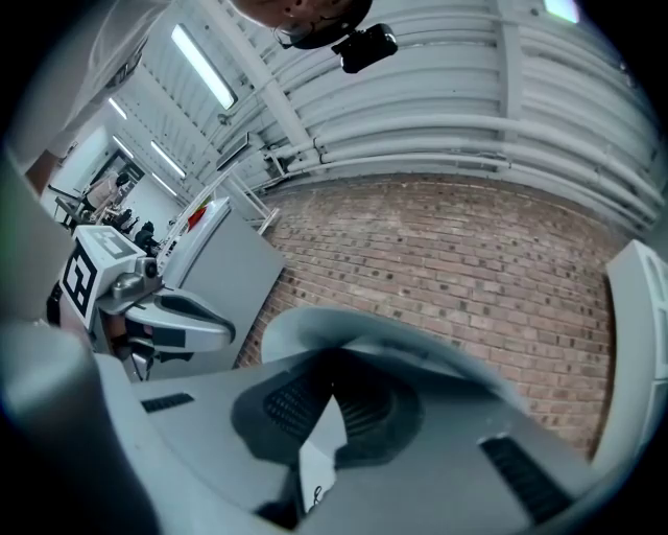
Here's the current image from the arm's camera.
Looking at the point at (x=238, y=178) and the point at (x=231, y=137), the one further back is the point at (x=231, y=137).
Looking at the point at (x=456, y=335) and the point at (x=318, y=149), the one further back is the point at (x=318, y=149).
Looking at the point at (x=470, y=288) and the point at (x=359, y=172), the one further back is the point at (x=359, y=172).
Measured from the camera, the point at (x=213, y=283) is six hundred sixty millimetres away.
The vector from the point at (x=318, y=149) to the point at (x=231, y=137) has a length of one thousand eight hundred sixteen millimetres.
